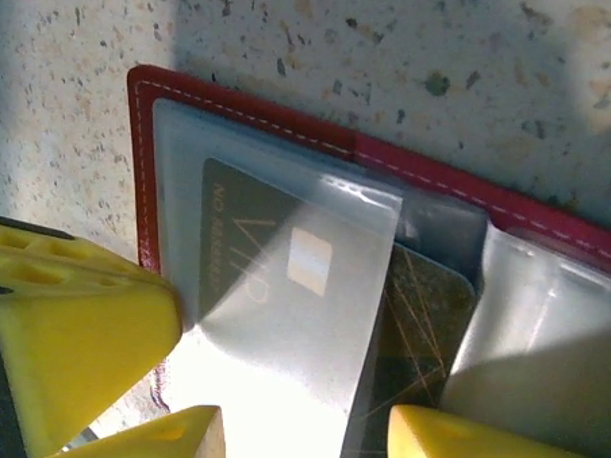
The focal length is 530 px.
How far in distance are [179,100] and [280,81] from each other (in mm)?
30

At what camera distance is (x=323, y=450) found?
0.116 m

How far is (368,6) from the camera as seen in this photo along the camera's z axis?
3.12 inches

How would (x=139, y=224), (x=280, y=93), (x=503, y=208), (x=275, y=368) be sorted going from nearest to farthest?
(x=503, y=208)
(x=280, y=93)
(x=275, y=368)
(x=139, y=224)

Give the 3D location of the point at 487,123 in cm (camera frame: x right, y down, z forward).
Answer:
(2.5, -1.4, 7.3)

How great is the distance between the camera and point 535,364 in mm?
73

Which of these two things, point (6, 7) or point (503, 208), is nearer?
point (503, 208)

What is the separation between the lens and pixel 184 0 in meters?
0.106

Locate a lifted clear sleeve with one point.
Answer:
(312,311)

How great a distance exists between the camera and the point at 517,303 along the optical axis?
72 millimetres

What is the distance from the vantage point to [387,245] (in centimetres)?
8.4

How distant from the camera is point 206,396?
0.147 m

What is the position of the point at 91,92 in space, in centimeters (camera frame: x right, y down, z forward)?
(-5.9, -3.7, 14.4)

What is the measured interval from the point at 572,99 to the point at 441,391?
0.048 metres

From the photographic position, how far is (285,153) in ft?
0.307

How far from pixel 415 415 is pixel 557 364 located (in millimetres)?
23

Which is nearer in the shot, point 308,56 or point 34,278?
point 308,56

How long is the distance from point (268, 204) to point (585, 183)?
0.055 meters
